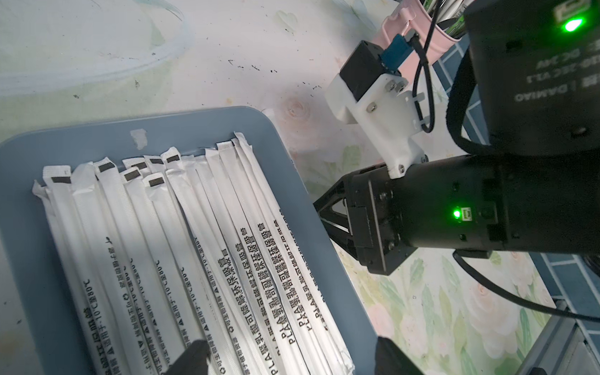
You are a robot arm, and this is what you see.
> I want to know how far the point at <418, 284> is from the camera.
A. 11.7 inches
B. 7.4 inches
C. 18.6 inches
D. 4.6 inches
A.
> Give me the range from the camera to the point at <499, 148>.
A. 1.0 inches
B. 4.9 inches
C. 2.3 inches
B.
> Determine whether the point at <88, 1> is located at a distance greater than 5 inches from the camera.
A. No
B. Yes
B.
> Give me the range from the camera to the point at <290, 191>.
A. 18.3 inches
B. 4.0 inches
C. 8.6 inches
C.
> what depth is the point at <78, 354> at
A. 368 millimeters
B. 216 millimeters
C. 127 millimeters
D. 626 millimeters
C.
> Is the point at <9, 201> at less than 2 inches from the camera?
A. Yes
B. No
B.
